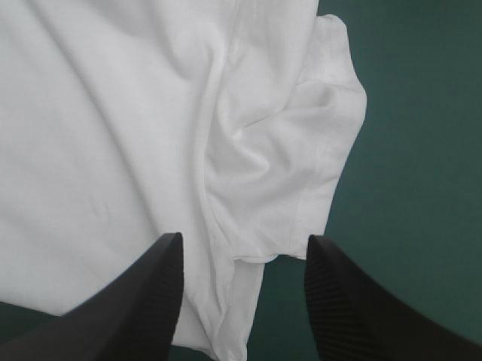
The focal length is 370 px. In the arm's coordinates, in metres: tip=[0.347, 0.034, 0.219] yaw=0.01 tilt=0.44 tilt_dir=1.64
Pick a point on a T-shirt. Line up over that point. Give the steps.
T-shirt: pixel (301, 150)
Going straight down, the gripper lands at: (246, 224)
Offset right in the image ≈ 0.038 m
Offset up in the image ≈ 0.054 m
Image right, in the arm's axes = (cos(yaw), sin(yaw)) = (cos(0.01), sin(0.01)) = (1.000, 0.010)
Image up, in the arm's axes = (-sin(yaw), cos(yaw)) = (-0.010, 1.000)
Move = offset right * image right + offset up * image up = 0.038 * (1.000, 0.010) + 0.054 * (-0.010, 1.000) = (0.037, 0.054) m
Goal = tip + move = (0.347, 0.034) + (0.037, 0.054) = (0.384, 0.088) m
Length of the move = sqrt(0.037^2 + 0.054^2) = 0.065 m
Lined up before moving (within 0.02 m)? 0.065 >= 0.02, so no
